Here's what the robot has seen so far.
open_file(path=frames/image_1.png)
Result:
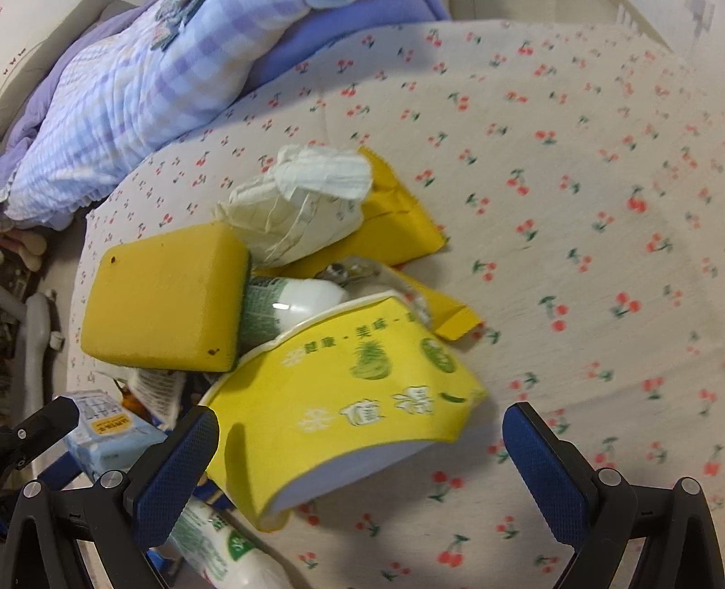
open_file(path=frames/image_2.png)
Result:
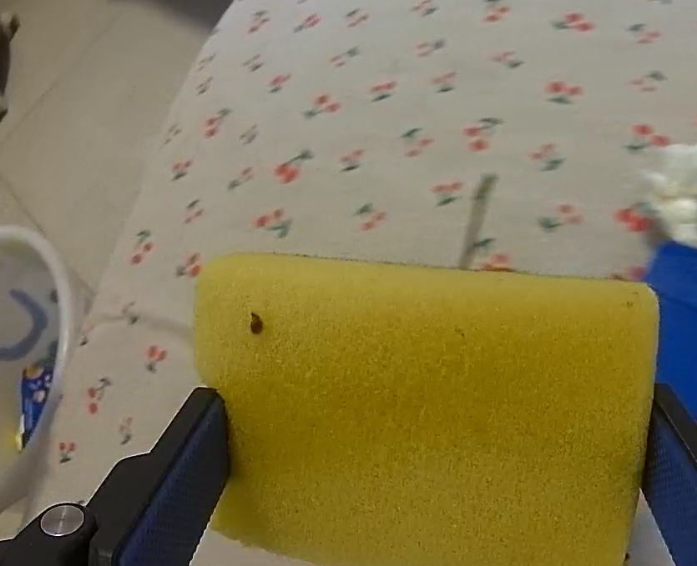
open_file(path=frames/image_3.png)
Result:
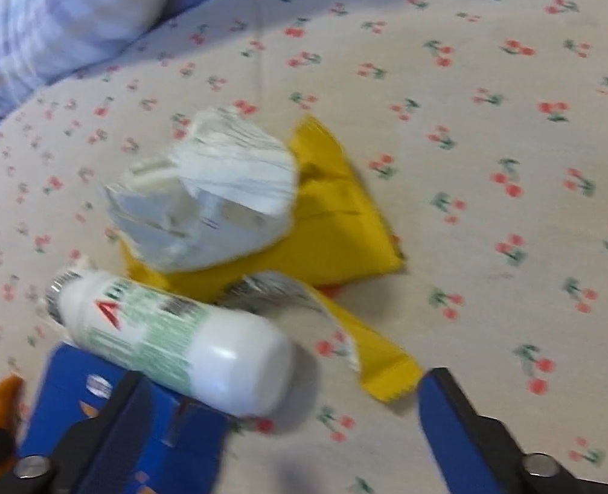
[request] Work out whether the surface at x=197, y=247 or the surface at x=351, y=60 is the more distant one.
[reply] The surface at x=351, y=60
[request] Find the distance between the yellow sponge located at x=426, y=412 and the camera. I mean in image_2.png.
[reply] ~8.9cm
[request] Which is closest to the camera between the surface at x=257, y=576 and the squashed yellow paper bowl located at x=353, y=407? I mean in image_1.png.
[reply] The squashed yellow paper bowl located at x=353, y=407
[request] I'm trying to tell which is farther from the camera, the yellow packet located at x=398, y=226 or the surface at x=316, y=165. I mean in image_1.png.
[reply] The yellow packet located at x=398, y=226
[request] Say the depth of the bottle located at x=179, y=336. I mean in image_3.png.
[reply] ~15.2cm
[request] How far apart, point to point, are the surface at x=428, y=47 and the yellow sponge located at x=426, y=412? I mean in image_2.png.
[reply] ~23.9cm
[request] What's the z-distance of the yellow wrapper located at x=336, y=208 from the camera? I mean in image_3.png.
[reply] ~18.1cm
